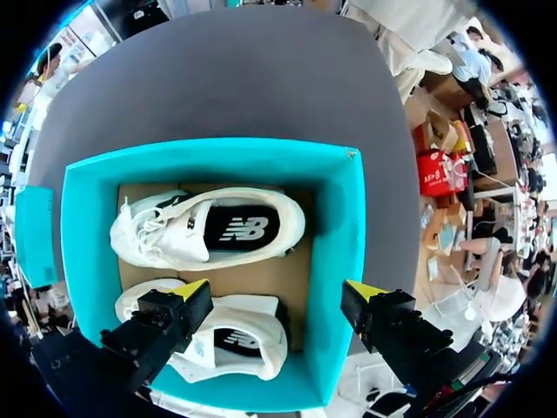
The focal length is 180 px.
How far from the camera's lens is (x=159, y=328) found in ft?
0.17

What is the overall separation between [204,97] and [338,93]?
25.8 centimetres

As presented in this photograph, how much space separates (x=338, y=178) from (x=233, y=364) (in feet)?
0.80

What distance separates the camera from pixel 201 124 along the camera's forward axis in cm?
27.2

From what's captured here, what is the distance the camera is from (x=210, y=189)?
26.2 cm

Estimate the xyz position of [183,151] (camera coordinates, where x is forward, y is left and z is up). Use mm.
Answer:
(140, 82, 54)

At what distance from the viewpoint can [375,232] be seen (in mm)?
283

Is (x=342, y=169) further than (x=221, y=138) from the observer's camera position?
Yes

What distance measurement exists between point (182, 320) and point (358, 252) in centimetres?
13.1

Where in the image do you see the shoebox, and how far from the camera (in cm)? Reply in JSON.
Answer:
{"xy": [335, 261], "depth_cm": 17.8}

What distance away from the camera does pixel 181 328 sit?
6.3cm

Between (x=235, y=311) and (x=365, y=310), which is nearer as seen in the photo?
(x=365, y=310)

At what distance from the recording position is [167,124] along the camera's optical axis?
0.27 metres

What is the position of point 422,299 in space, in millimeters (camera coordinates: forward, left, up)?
(1072, -1238, -732)

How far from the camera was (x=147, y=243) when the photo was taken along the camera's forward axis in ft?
0.55

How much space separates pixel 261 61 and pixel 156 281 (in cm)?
46.1

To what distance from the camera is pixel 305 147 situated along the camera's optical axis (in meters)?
0.14

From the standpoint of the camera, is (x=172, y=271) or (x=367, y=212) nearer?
(x=172, y=271)
